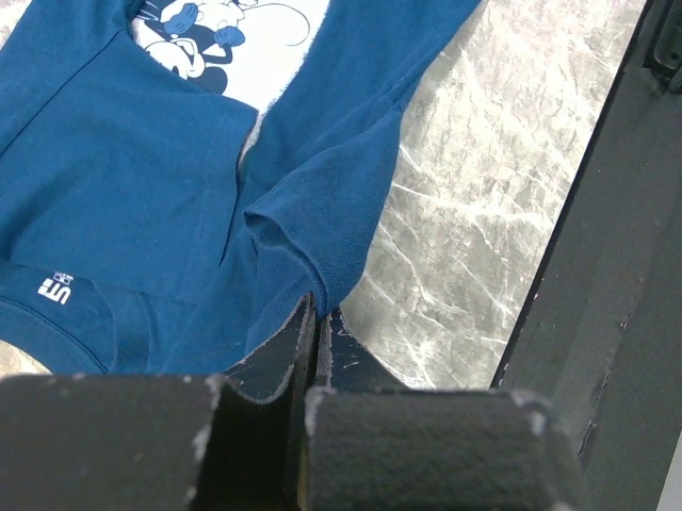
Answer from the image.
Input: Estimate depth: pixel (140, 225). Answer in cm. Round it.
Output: 29 cm from the camera.
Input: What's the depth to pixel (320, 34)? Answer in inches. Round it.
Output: Somewhere near 12 in.
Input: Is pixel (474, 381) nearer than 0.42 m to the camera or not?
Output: Yes.
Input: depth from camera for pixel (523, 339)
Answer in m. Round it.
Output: Somewhere near 0.28 m.
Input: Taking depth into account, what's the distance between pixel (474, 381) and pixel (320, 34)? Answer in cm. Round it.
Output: Looks like 28 cm.
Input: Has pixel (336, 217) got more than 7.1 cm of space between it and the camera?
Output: Yes.
